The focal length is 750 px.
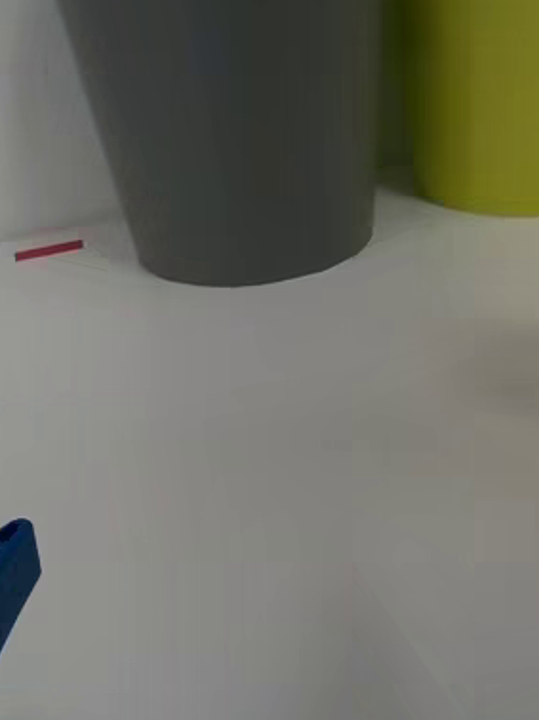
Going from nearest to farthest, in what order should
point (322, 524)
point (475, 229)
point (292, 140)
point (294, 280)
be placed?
point (322, 524)
point (292, 140)
point (294, 280)
point (475, 229)

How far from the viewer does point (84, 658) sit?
0.220m

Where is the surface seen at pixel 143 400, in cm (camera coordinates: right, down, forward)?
(-5.5, 1.8, 33.9)

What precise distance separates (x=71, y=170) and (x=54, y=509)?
33.4cm

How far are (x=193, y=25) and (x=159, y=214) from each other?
110mm

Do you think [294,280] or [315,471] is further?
[294,280]

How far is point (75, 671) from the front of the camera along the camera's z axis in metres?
0.216

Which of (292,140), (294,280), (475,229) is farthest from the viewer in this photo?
(475,229)

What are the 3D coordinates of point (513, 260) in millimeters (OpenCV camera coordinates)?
(142, -58, 424)

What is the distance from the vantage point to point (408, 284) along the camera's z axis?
0.410m

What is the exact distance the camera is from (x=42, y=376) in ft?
1.214

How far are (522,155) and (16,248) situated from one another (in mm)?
351

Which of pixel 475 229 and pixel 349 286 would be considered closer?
pixel 349 286

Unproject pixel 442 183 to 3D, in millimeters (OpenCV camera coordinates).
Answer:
(120, -122, 507)

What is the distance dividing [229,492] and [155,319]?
16.1 centimetres

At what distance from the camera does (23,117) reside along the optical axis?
521mm

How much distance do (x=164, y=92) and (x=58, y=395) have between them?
0.160 metres

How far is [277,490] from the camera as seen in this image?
27.2cm

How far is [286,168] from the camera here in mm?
402

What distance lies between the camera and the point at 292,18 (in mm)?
359

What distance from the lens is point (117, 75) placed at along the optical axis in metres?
0.384

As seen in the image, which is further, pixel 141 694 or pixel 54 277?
pixel 54 277

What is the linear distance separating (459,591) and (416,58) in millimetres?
375
